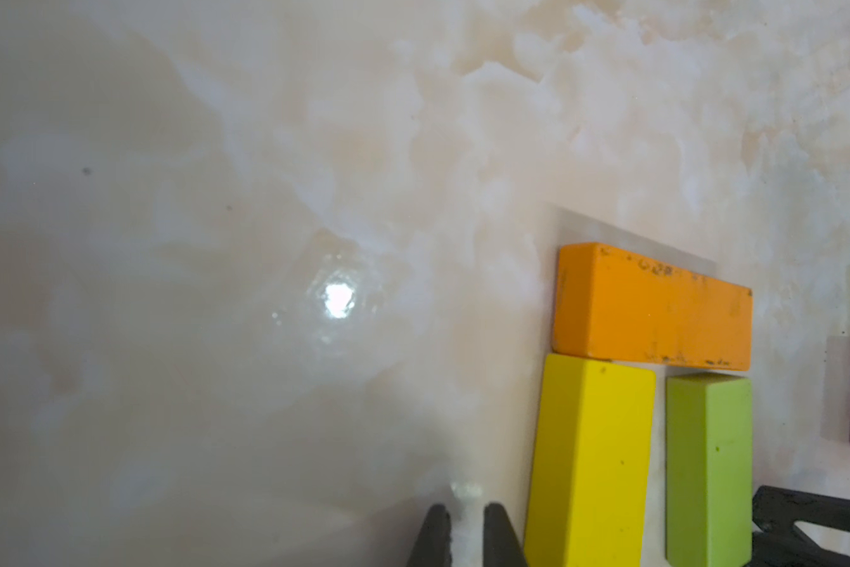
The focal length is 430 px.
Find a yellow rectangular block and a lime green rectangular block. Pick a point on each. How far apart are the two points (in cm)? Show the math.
Yellow rectangular block: pixel (582, 545), depth ≈ 10.3 cm
Lime green rectangular block: pixel (709, 400), depth ≈ 13.7 cm
Difference in the image plane ≈ 5.6 cm
Depth difference = 13.7 - 10.3 = 3.4 cm
Total distance = √(difference in the image plane² + depth difference²) = √(5.6² + 3.4²) = 6.6 cm
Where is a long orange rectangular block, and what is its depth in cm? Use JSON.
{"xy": [637, 310], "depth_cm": 11.8}
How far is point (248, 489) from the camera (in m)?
0.08
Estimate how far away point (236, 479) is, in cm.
7.6
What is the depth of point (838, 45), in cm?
25.0
